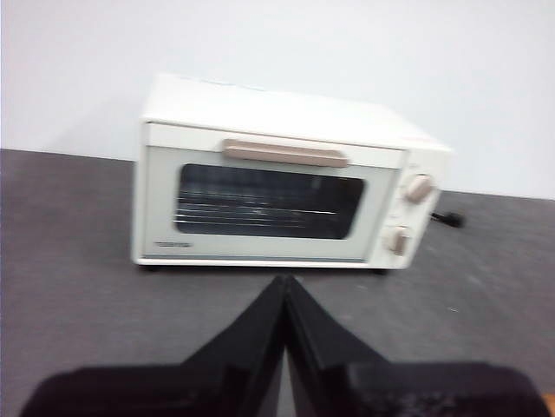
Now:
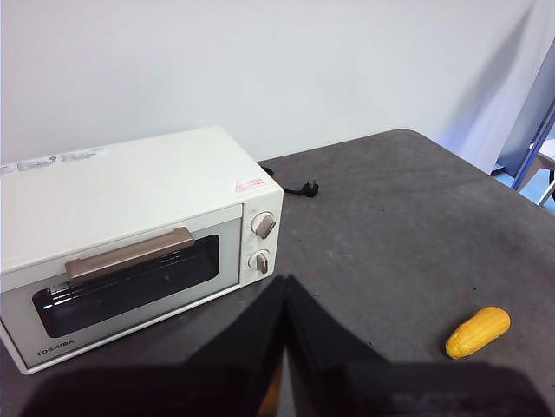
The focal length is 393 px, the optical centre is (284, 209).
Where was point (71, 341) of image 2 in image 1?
[190, 245]
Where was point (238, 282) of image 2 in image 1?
[363, 260]
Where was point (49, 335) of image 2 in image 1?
[175, 226]
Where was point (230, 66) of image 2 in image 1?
[400, 73]
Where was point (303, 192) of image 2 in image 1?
[446, 219]
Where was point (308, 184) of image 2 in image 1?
[454, 213]
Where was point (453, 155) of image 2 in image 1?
out of view
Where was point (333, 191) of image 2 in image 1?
[481, 229]
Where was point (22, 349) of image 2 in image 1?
[148, 230]
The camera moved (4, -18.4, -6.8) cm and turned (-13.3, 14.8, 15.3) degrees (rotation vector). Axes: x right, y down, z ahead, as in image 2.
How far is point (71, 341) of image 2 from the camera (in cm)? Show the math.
Match in image 1: (190, 245)
Lens distortion: small
With the camera's turn undone = (190, 245) rotated by (13.3, -14.8, -15.3) degrees = (76, 193)
Disparity in y = 193 - 341 = -148 px
Pixels from centre = 193 - 209 = -16 px
Depth = (focal length × move down - pixels from centre × move ahead) / disparity = (393 × (-18.4) - (-16) × (-6.8)) / (-148) = (-7231.2 - 108.8) / (-148) = -7340 / (-148) = 49.6 cm
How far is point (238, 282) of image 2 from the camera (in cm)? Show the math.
Match in image 1: (363, 260)
Lens distortion: small
With the camera's turn undone = (363, 260) rotated by (13.3, -14.8, -15.3) degrees = (259, 160)
Disparity in y = 160 - 282 = -122 px
Pixels from centre = 160 - 209 = -49 px
Depth = (focal length × move down - pixels from centre × move ahead) / disparity = (393 × (-18.4) - (-49) × (-6.8)) / (-122) = (-7231.2 - 333.2) / (-122) = -7564.4 / (-122) = 62.0 cm
